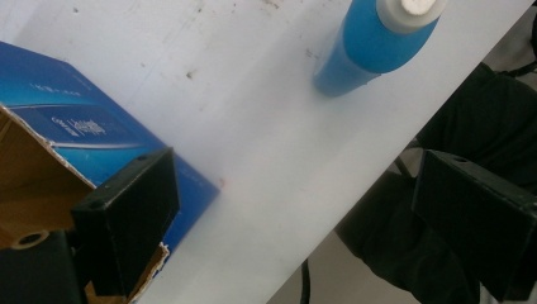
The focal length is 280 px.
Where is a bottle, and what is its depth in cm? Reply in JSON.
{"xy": [386, 28], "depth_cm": 15.0}
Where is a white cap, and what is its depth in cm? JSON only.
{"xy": [405, 15], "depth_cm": 13.5}
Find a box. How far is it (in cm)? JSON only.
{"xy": [71, 137], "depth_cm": 20.8}
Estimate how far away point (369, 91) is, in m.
0.33
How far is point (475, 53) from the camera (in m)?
0.32
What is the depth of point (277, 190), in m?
0.34
